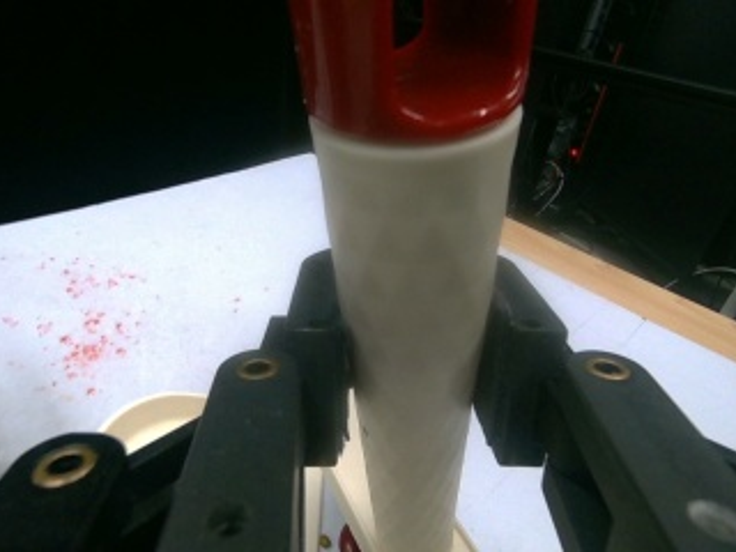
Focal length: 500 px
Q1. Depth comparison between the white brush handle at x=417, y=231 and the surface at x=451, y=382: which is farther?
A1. The surface at x=451, y=382 sits farther back.

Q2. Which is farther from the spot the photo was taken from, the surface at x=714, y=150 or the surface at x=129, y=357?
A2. The surface at x=714, y=150.

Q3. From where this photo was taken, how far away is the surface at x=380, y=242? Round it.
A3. Somewhere near 7 cm.

